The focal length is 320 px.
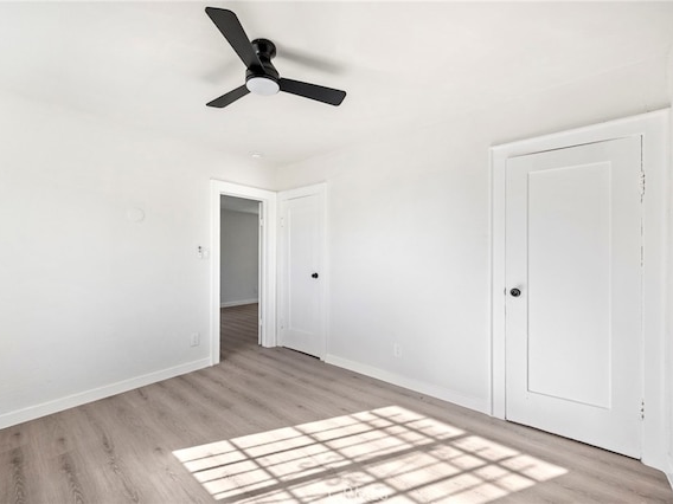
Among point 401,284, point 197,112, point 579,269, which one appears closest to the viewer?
point 579,269

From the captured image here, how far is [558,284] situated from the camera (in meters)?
2.37

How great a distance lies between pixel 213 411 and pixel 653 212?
11.0 feet

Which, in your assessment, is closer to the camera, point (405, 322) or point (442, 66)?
point (442, 66)

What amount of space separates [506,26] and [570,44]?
19.1 inches

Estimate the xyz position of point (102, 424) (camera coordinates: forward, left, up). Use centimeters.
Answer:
(236, 177, -130)

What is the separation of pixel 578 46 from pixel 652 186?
958 millimetres

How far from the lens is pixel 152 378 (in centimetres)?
314

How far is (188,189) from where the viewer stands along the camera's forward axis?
346cm

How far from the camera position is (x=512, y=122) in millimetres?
2607

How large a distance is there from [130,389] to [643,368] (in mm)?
3981

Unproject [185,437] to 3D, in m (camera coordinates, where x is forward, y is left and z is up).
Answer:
(2.23, 1.07, -1.30)

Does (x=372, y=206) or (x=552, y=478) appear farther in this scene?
(x=372, y=206)

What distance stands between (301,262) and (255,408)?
195cm

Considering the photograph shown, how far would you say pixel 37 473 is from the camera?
1809 mm

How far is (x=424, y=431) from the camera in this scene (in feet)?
7.82

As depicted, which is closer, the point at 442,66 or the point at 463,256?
the point at 442,66

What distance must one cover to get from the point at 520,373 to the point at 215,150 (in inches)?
145

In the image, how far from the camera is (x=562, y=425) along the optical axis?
235cm

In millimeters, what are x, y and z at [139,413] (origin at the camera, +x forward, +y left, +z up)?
(2534, 1594, -1301)

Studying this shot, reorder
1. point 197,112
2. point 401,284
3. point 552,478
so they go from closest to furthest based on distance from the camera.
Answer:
point 552,478 < point 197,112 < point 401,284

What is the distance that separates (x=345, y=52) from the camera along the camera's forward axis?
1953mm

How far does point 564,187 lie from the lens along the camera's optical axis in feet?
7.72
